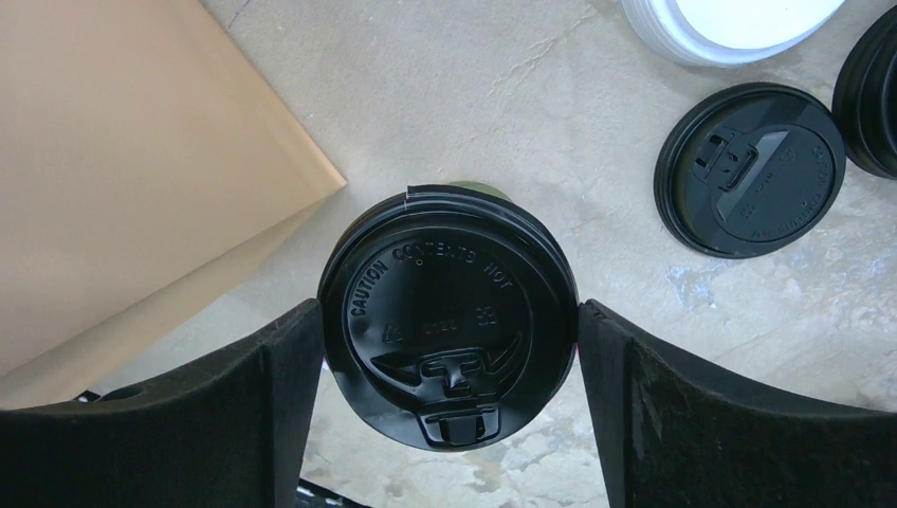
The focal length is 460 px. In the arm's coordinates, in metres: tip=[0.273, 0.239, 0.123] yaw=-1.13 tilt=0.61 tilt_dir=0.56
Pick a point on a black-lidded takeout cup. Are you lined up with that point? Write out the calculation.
Black-lidded takeout cup: pixel (444, 285)
Going straight down, the gripper lands at: (452, 308)
Error right in the image ≈ -0.001 m
Error up in the image ≈ 0.013 m
Image right, in the arm's axes = (cos(yaw), sin(yaw)) = (cos(-1.13), sin(-1.13)) = (0.427, -0.904)
Image up, in the arm's axes = (-sin(yaw), cos(yaw)) = (0.904, 0.427)
Move = error right × image right + error up × image up = -0.001 × (0.427, -0.904) + 0.013 × (0.904, 0.427) = (0.011, 0.006) m
Target = tip + move = (0.273, 0.239) + (0.011, 0.006) = (0.284, 0.245) m
Length of the move = √(0.011² + 0.006²) = 0.013 m
Lined up (within 0.02 m)? 0.013 < 0.02, so yes
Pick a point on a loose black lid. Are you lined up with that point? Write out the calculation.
Loose black lid: pixel (749, 169)
Going straight down, the gripper lands at: (452, 308)
Error right in the image ≈ 0.137 m
Error up in the image ≈ 0.036 m
Image right, in the arm's axes = (cos(yaw), sin(yaw)) = (cos(-1.13), sin(-1.13)) = (0.427, -0.904)
Image up, in the arm's axes = (-sin(yaw), cos(yaw)) = (0.904, 0.427)
Move = error right × image right + error up × image up = 0.137 × (0.427, -0.904) + 0.036 × (0.904, 0.427) = (0.091, -0.108) m
Target = tip + move = (0.273, 0.239) + (0.091, -0.108) = (0.364, 0.131) m
Length of the move = √(0.091² + (-0.108)²) = 0.141 m
Lined up (within 0.02 m)? 0.141 ≥ 0.02, so no
